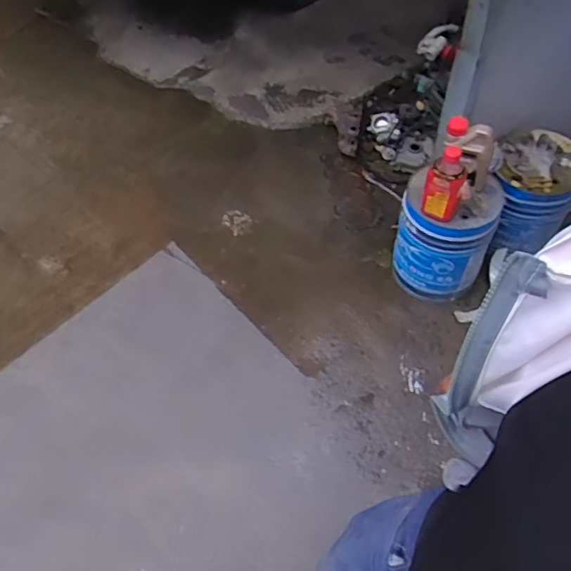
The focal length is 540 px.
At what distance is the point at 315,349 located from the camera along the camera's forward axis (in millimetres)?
1686

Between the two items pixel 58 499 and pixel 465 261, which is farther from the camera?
pixel 465 261

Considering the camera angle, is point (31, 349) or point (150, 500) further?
point (31, 349)

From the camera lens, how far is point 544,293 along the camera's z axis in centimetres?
29.3

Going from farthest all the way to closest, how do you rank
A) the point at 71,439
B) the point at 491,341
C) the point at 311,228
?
1. the point at 311,228
2. the point at 71,439
3. the point at 491,341

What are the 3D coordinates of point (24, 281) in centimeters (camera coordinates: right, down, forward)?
(-99.5, -1.5, 204.7)

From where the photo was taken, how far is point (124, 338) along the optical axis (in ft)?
5.644

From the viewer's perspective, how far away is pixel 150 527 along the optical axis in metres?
1.415

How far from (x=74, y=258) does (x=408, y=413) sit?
138.1 centimetres

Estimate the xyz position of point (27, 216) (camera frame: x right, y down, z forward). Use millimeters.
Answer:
(-1029, -273, 2133)

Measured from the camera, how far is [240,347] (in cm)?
169.9

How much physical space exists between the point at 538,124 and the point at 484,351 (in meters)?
1.914

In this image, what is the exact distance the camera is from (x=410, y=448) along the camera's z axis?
147.8cm

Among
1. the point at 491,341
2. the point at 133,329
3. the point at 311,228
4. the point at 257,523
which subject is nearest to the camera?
the point at 491,341

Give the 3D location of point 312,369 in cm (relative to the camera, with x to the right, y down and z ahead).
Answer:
(8.3, 25.9, 165.2)

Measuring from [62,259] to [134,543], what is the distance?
3.703ft

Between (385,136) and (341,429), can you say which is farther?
(385,136)

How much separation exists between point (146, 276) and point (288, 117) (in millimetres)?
1157

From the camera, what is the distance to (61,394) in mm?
1630

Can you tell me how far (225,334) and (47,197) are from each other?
3.385ft

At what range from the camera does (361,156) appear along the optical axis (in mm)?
2323

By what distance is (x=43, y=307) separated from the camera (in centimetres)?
208.4

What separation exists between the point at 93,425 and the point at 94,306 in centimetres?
37.6
